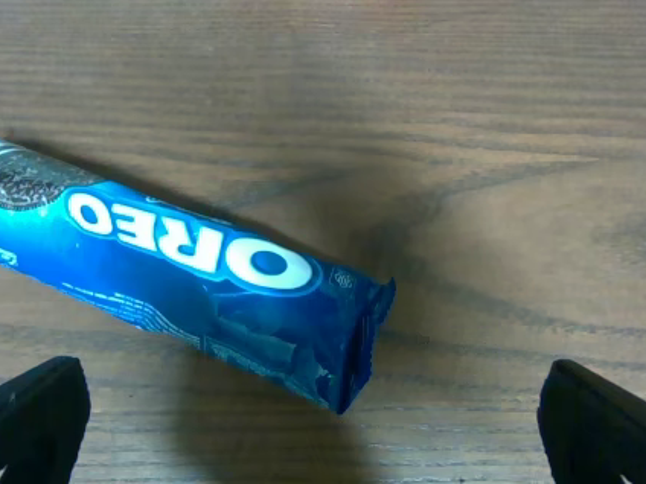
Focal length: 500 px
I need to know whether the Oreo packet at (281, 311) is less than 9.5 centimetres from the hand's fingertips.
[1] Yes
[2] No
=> 1
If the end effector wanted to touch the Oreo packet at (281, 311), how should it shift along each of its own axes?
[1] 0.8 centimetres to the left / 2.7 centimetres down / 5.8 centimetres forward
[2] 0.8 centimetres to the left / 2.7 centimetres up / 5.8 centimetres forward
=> 1
